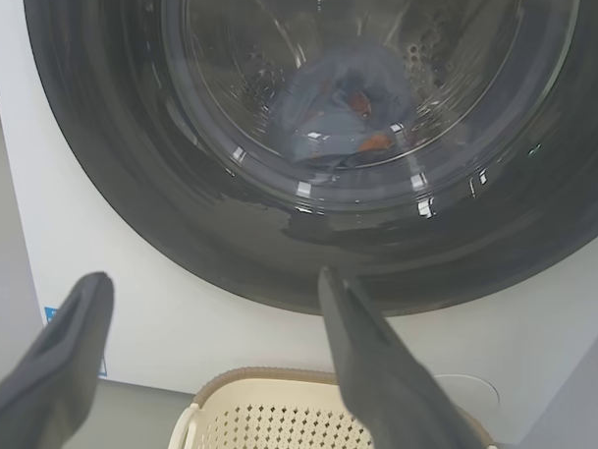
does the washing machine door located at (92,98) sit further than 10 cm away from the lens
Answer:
Yes.
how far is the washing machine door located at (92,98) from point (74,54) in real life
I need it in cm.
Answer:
3.7 cm.
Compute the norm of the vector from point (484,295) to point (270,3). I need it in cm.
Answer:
30.2 cm.
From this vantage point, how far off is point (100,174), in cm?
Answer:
39.1 cm.
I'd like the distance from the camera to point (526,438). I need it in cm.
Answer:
64.9 cm.
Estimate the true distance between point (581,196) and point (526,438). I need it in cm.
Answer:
40.5 cm.
